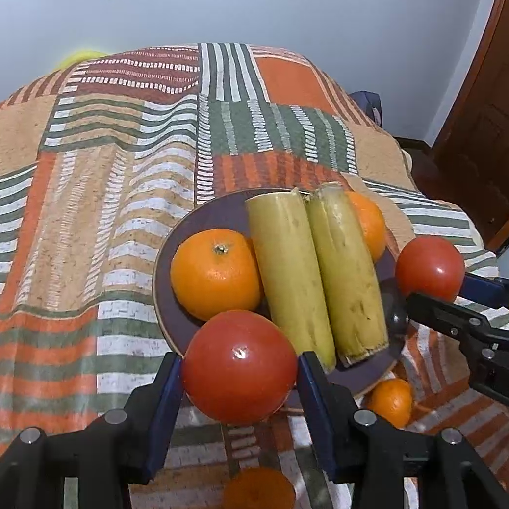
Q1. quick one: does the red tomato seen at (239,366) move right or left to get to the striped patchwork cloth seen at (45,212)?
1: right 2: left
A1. 2

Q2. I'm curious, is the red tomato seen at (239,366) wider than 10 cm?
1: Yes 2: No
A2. 2

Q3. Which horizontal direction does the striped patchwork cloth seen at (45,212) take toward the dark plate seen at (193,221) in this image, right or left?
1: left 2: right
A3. 2

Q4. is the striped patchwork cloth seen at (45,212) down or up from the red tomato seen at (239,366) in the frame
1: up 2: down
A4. 1

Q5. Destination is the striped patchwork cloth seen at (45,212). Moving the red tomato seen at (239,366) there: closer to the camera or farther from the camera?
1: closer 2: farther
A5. 2

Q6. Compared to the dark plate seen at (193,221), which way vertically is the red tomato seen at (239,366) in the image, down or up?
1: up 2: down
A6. 2

